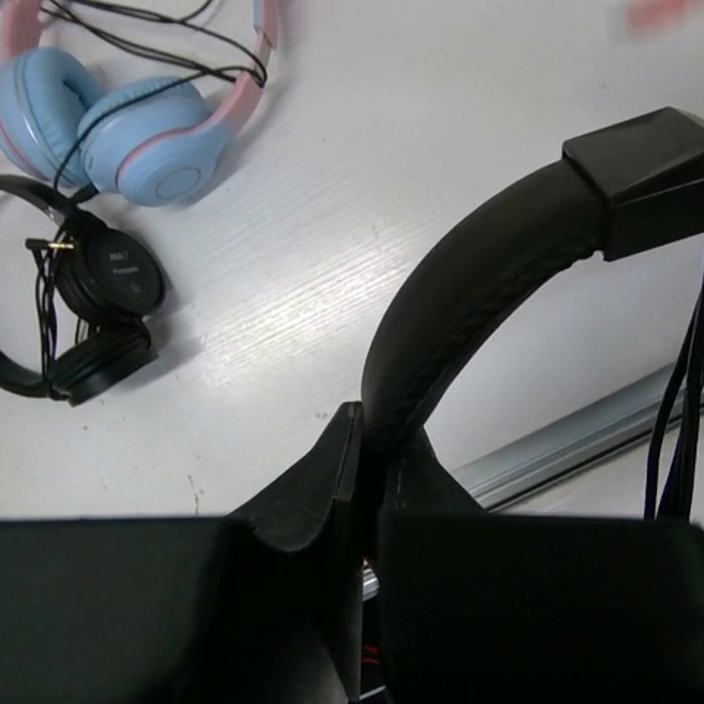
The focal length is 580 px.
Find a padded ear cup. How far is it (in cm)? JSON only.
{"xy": [43, 91], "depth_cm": 34.5}
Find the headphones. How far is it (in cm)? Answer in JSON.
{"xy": [153, 150], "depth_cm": 34.7}
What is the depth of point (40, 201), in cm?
37.5
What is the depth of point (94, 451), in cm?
45.0
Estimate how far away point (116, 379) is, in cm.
38.0
